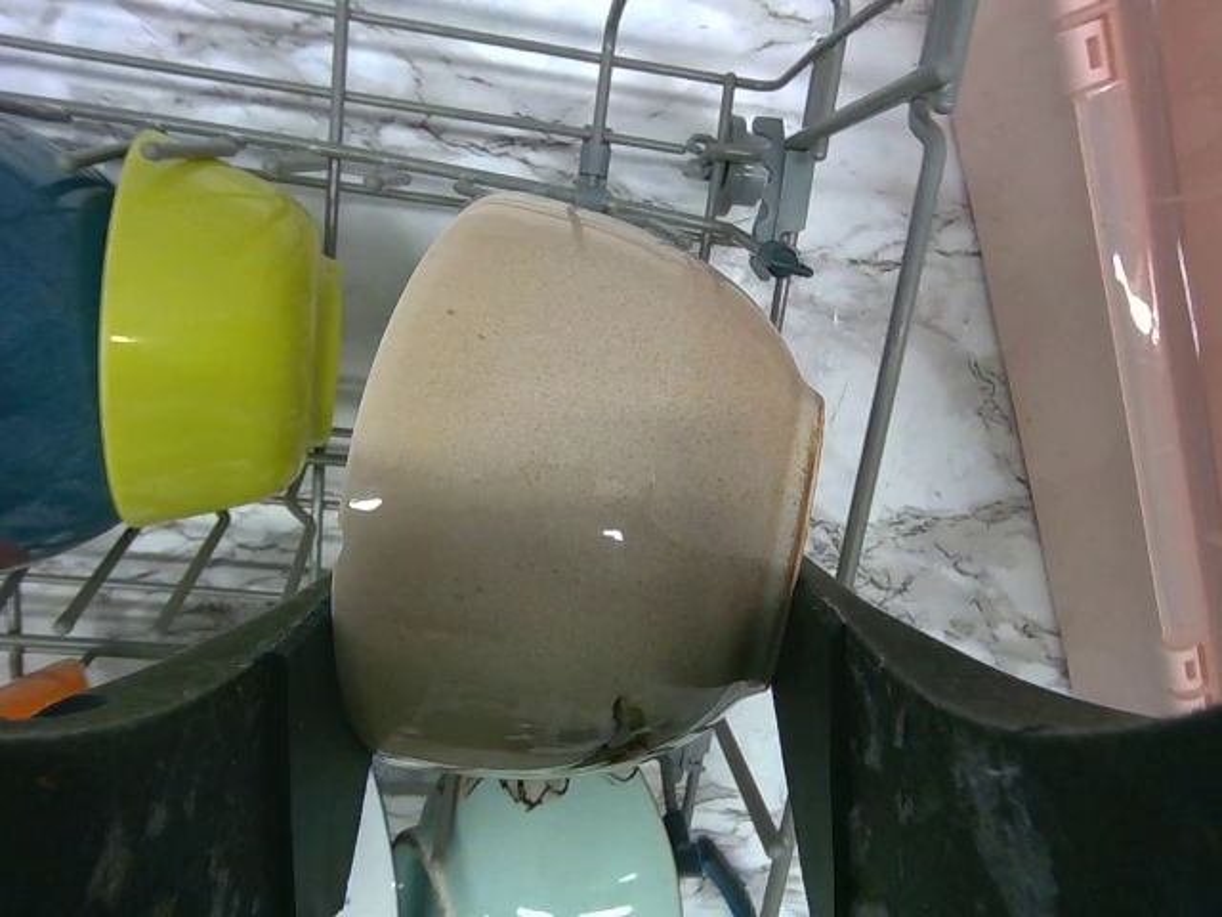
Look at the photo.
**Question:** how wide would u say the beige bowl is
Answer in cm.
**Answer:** ~6.9 cm

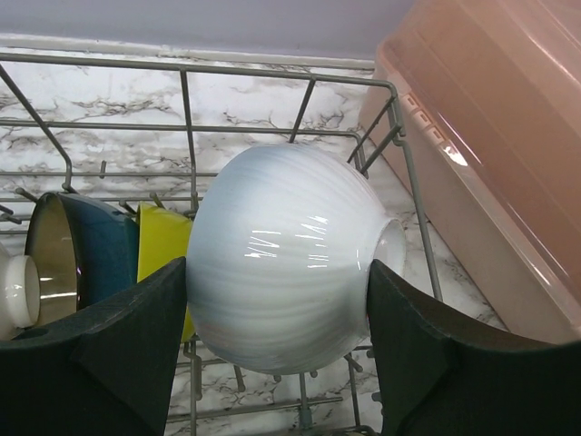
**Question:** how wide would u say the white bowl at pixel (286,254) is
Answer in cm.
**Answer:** ~7.6 cm

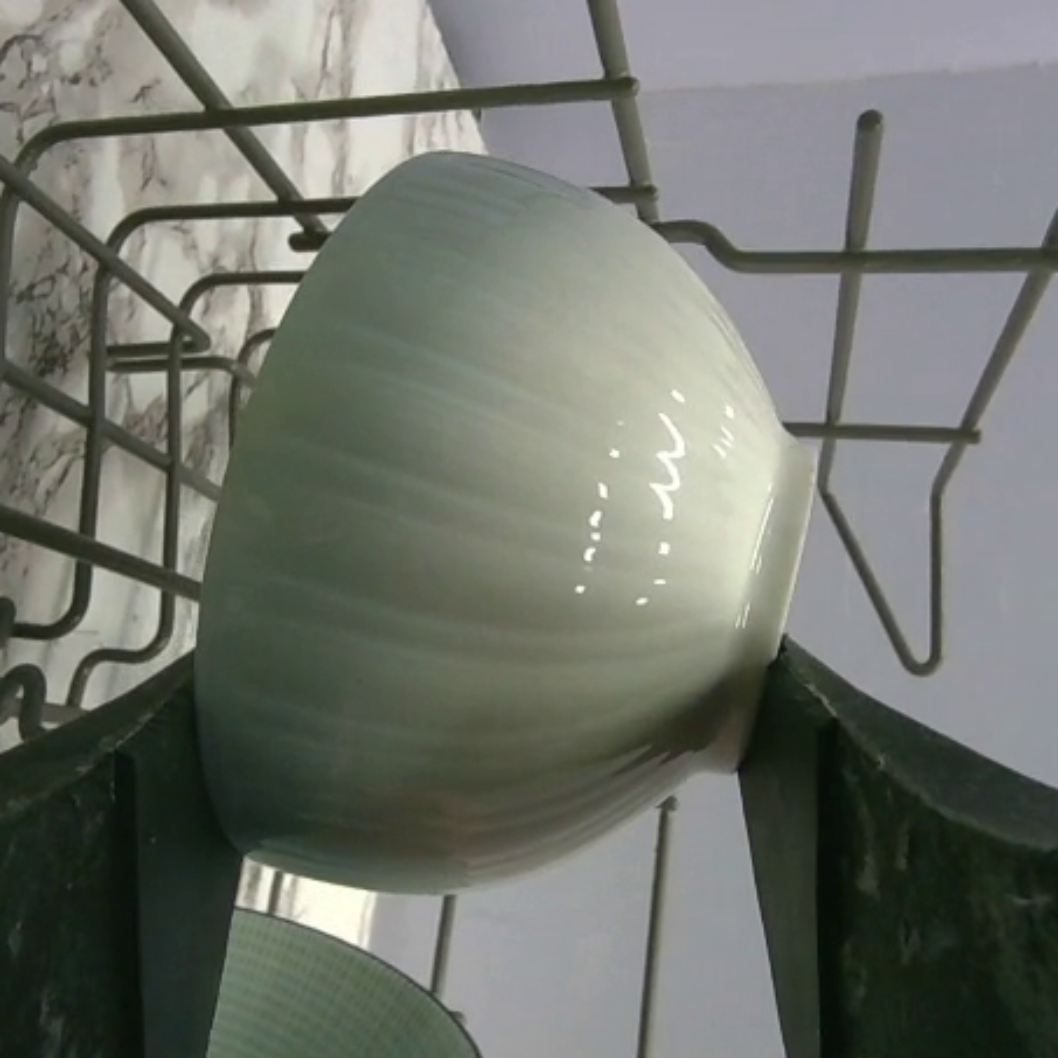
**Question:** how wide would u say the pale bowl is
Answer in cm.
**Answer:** ~7.3 cm

